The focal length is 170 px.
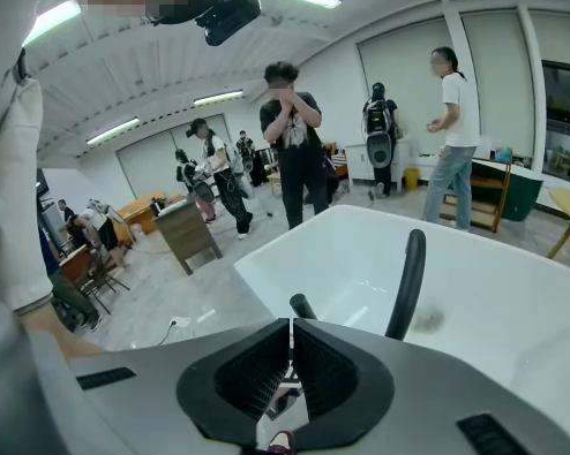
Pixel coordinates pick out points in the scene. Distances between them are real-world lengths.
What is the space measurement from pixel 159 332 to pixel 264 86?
5097 millimetres

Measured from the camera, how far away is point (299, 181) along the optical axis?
1.40 metres

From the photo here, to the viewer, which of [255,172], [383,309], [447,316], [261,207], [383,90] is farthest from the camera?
[255,172]

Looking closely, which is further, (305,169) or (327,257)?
(305,169)

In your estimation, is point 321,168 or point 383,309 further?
point 321,168

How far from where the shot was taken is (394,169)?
225.3 centimetres

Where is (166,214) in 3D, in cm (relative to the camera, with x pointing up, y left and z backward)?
(13.0, 117.3, -156.6)

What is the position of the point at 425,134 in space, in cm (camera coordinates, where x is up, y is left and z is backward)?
(146.5, -212.4, -203.4)

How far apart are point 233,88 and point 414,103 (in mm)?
3879

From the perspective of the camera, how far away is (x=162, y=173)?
4342 mm

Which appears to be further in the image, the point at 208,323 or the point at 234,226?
the point at 234,226

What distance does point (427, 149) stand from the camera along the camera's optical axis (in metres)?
2.12

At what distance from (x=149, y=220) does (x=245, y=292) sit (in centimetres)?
413.6

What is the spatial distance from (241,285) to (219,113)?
4.97 m

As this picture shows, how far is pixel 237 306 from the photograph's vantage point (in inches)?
51.24

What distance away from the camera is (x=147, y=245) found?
3.22 meters

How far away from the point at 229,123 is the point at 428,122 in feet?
15.87

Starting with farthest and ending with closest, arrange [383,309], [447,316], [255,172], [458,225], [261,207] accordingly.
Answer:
[255,172] → [261,207] → [458,225] → [383,309] → [447,316]

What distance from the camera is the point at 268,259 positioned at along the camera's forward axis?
2.721 ft

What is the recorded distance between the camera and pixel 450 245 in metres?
0.56

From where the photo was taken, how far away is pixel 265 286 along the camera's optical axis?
64.9 cm

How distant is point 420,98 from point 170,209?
3.61 meters

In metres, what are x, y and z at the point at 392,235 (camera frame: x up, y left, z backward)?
(-0.039, -0.544, -0.789)
